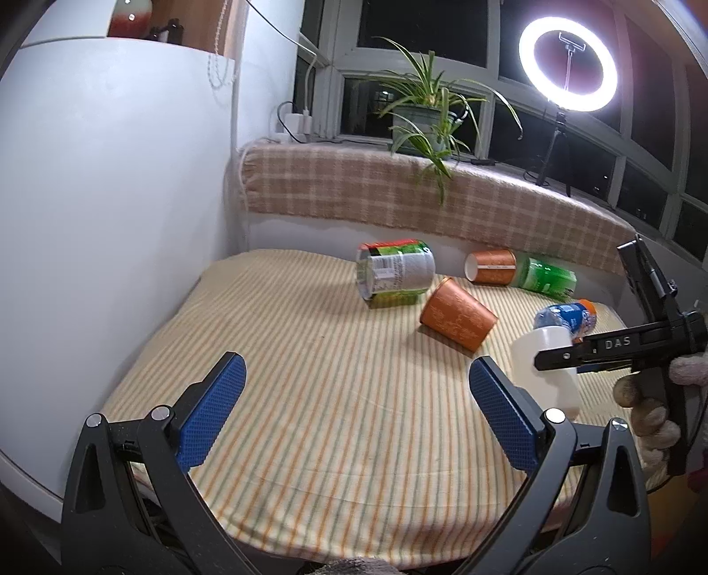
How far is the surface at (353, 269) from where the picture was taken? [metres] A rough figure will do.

0.47

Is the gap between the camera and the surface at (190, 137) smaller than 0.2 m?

No.

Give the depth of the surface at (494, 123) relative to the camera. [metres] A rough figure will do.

0.96

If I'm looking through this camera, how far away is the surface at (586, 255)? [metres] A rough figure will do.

0.44

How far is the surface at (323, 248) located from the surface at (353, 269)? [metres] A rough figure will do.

0.10

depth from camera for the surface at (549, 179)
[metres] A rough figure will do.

1.03

